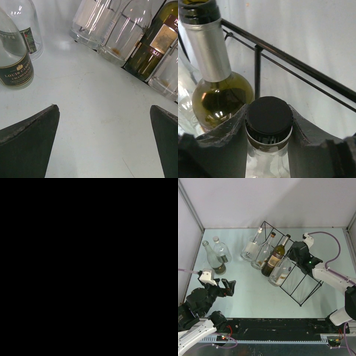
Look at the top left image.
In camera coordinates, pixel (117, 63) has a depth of 42 centimeters.
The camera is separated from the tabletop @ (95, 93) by 43 centimeters.
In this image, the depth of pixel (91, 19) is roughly 41 centimeters.
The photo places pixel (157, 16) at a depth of 38 centimeters.
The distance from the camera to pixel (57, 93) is 42 centimeters.
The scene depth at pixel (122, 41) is 41 centimeters.
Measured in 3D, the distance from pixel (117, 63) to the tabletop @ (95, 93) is 10 centimeters.
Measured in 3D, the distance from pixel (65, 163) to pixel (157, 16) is 41 centimeters.
